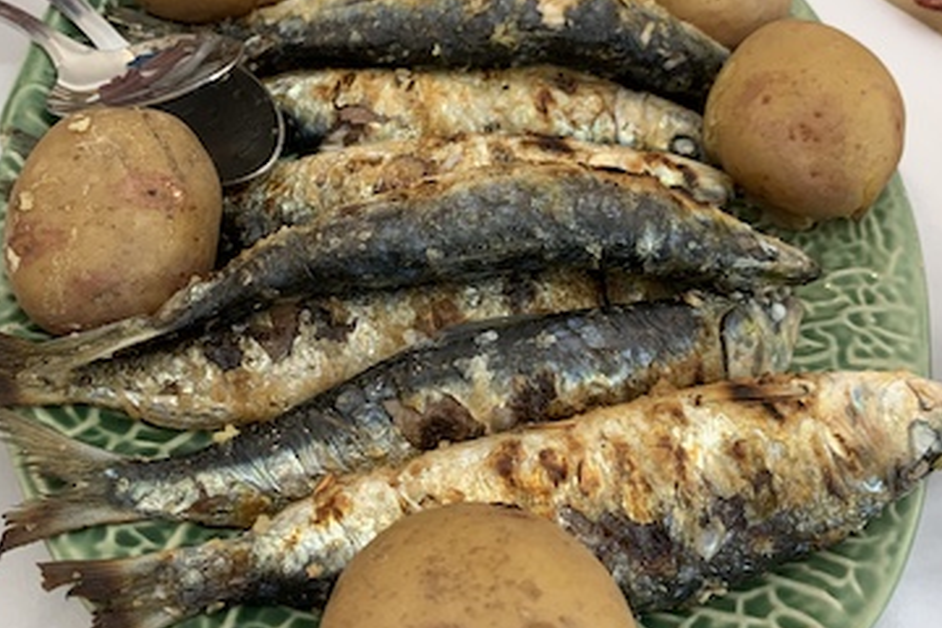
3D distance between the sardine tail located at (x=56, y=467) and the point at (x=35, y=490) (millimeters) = 8
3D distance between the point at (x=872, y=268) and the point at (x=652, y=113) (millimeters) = 87
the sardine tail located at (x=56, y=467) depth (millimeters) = 472
